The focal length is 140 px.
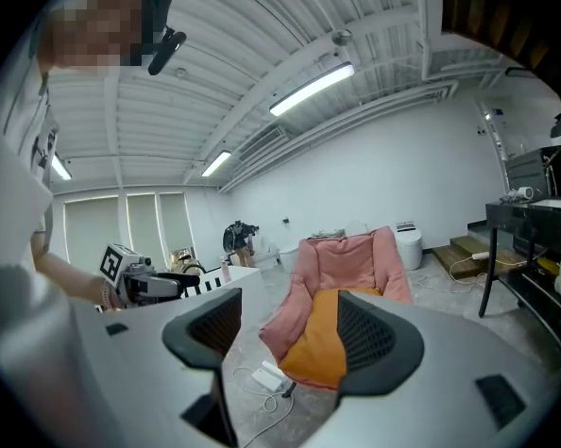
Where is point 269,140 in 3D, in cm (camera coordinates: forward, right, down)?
(252.8, -22.1, -162.8)

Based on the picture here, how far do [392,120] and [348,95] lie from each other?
88.4 cm

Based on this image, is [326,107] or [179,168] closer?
[326,107]

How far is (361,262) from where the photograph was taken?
783 mm

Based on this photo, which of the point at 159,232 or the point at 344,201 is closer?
the point at 344,201

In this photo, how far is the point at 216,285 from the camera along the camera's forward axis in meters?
1.21

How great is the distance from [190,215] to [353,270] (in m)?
4.41

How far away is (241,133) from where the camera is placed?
8.064 ft

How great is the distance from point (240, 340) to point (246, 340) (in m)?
0.07

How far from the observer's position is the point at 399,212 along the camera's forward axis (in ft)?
6.27

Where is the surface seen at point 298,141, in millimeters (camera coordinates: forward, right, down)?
(2495, 343, -1599)

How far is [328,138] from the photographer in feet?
8.07

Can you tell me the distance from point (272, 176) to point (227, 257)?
9.329ft

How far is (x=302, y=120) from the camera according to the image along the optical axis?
2.37 metres

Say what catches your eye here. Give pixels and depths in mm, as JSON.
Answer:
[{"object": "chair", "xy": [349, 266], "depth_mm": 813}, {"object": "pillow", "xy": [316, 347], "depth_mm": 422}]

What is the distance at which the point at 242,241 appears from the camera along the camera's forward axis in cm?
279.8

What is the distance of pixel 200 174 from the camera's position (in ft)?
11.45

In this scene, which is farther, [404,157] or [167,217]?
[167,217]
